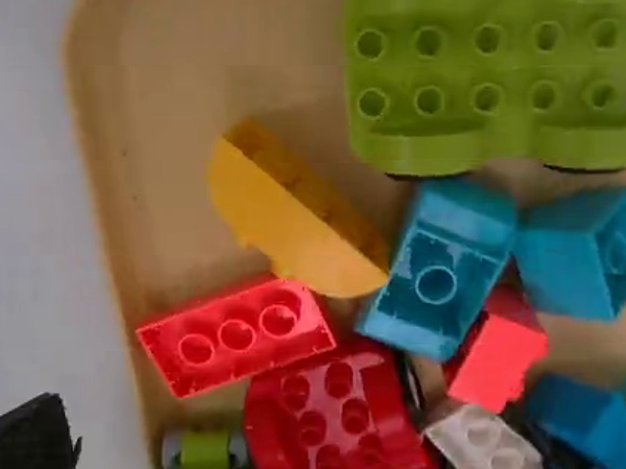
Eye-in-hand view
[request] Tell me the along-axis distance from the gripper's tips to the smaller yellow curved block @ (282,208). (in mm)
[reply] 82 mm
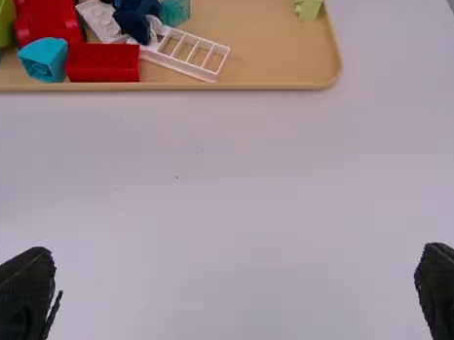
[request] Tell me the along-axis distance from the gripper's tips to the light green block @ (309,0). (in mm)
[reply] 365 mm
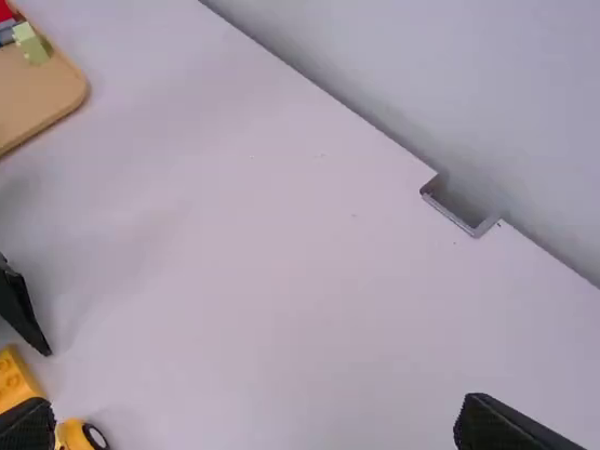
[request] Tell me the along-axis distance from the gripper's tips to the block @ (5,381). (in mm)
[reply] 175 mm
